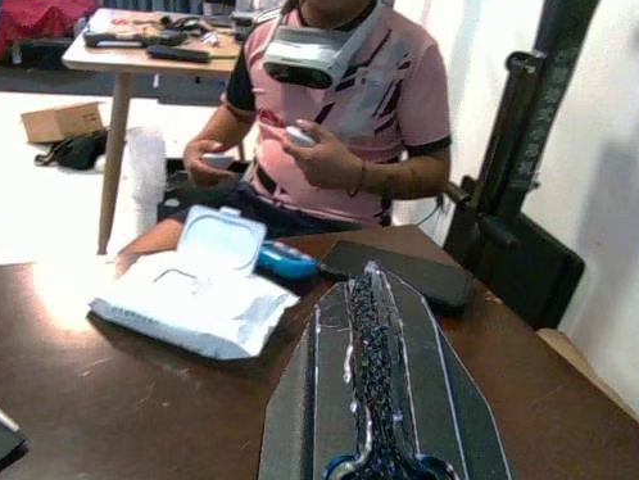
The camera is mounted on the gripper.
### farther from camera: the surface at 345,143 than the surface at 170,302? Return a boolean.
true

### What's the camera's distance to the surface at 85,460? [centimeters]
33.0 centimetres

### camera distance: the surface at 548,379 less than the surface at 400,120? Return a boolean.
true

